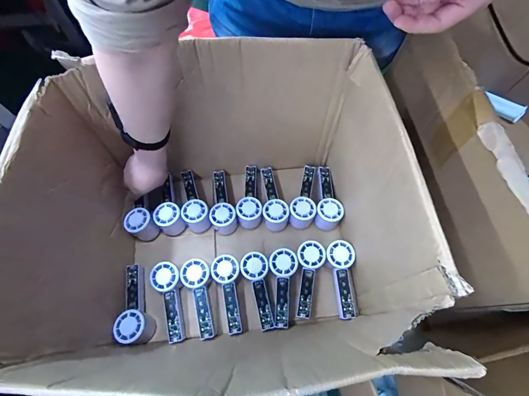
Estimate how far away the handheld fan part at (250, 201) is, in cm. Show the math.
Endpoints: (246, 166), (254, 228)
Actual size ~ 14.8 cm
Apparent size = sqrt((254 - 246)**2 + (228 - 166)**2) = 63 px
Focal length ~ 290 px
Depth = focal length * actual size / apparent size = 290 * 14.8 / 63 = 68.1 cm
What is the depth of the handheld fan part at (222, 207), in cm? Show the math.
Endpoints: (213, 171), (229, 234)
Actual size ~ 15.0 cm
Apparent size = sqrt((229 - 213)**2 + (234 - 171)**2) = 65 px
Depth = focal length * actual size / apparent size = 290 * 15.0 / 65 = 66.9 cm
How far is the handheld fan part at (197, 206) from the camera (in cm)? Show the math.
Endpoints: (189, 169), (198, 233)
Actual size ~ 14.6 cm
Apparent size = sqrt((198 - 189)**2 + (233 - 169)**2) = 65 px
Depth = focal length * actual size / apparent size = 290 * 14.6 / 65 = 65.1 cm
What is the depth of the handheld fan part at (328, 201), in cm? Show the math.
Endpoints: (329, 167), (325, 230)
Actual size ~ 14.7 cm
Apparent size = sqrt((329 - 325)**2 + (230 - 167)**2) = 63 px
Depth = focal length * actual size / apparent size = 290 * 14.7 / 63 = 67.7 cm
